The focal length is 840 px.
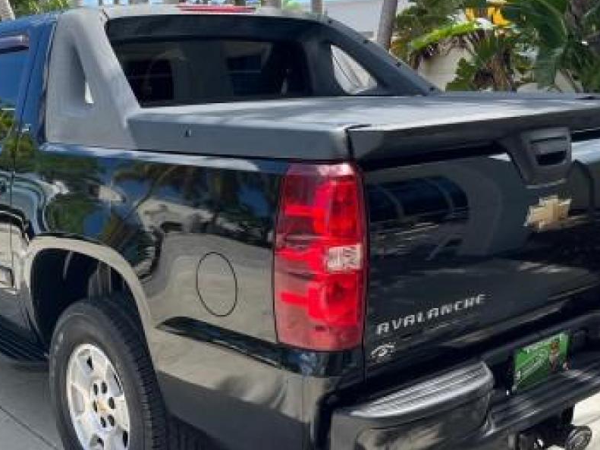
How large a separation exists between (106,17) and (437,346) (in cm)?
201

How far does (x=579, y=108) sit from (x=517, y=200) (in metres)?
0.46

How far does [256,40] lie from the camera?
4115 mm

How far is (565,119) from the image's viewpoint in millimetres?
2908

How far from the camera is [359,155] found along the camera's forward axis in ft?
7.58

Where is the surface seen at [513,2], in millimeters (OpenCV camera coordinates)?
(1940, -2036, 7898)

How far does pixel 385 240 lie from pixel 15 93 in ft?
6.95

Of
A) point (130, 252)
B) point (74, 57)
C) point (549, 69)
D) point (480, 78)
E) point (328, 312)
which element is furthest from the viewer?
point (480, 78)

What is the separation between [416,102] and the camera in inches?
146

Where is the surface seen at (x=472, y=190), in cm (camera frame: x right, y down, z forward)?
(52, -11, 262)

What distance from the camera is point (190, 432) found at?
302cm

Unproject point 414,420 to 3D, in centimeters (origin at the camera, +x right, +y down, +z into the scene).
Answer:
(32, 54, 241)

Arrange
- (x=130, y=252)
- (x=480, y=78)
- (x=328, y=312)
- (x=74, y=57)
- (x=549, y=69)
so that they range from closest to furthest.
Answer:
(x=328, y=312) → (x=130, y=252) → (x=74, y=57) → (x=549, y=69) → (x=480, y=78)

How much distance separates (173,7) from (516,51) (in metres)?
6.21

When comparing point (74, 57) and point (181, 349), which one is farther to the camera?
point (74, 57)

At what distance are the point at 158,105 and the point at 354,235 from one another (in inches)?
66.5

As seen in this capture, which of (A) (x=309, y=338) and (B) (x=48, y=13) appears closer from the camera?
(A) (x=309, y=338)

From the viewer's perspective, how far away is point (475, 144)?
8.65 ft

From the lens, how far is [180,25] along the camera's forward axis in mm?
3832

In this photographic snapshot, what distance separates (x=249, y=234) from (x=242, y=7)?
2.02 meters

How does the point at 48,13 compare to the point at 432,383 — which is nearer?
the point at 432,383

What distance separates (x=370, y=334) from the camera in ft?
7.99

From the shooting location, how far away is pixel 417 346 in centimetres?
258
